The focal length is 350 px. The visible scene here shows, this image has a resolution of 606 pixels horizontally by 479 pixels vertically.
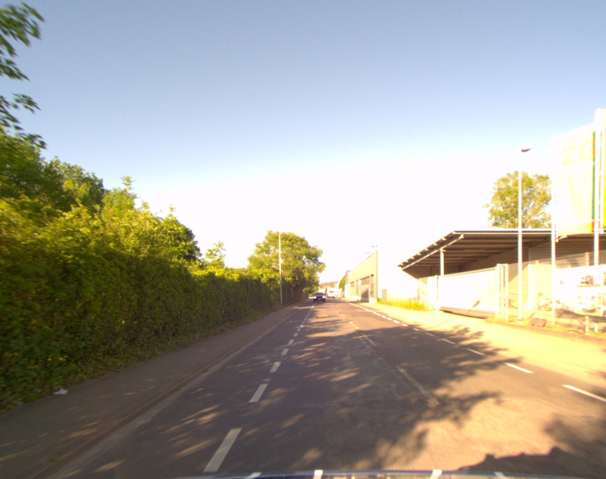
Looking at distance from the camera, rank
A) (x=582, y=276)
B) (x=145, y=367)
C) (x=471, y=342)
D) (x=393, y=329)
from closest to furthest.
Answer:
(x=145, y=367), (x=582, y=276), (x=471, y=342), (x=393, y=329)

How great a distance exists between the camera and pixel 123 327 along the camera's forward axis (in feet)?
26.2

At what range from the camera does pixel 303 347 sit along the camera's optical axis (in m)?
10.3

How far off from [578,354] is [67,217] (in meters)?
12.8

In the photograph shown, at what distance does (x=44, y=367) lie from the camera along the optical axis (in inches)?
220

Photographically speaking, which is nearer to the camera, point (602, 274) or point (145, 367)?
point (145, 367)

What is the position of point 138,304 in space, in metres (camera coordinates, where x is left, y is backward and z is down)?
(3.82, -8.25, 1.54)

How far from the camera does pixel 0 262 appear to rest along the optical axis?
5.40 metres

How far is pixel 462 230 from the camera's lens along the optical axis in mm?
24446

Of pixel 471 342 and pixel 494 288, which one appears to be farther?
pixel 494 288

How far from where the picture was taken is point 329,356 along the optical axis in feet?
28.9

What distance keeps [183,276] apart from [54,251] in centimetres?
471

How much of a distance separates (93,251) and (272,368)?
14.1ft

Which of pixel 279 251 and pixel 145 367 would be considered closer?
pixel 145 367

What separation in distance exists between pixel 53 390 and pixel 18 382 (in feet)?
2.23

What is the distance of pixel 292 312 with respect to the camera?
1135 inches

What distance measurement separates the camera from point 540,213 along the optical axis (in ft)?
247

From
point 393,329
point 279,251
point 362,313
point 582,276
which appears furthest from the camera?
point 279,251

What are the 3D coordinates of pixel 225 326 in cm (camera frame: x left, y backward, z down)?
(345, -1546, 393)

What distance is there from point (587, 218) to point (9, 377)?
15695 mm

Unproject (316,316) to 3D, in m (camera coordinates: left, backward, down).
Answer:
(-0.97, -23.70, 5.35)

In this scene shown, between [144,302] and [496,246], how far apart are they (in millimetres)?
30334

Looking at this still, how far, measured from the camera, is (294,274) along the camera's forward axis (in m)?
45.4
